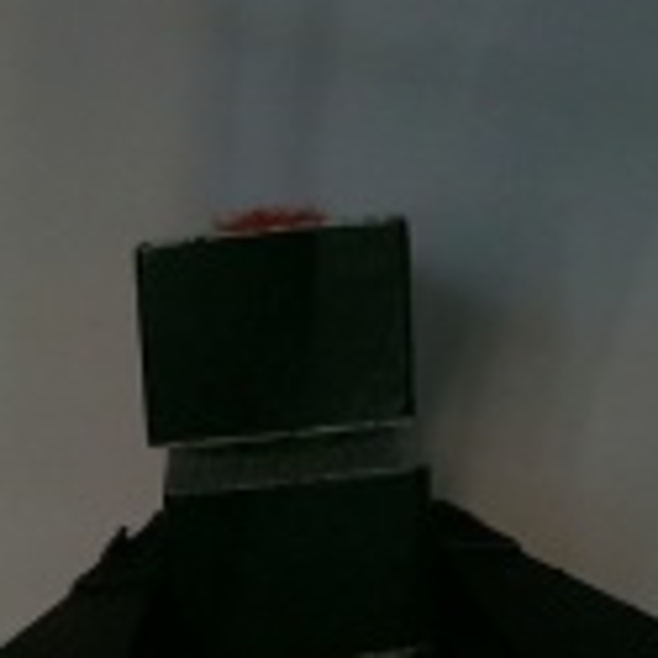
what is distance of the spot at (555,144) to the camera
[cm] 16.6 centimeters
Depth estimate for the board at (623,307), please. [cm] 17.0 centimeters
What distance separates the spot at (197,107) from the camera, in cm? 17.5 centimeters
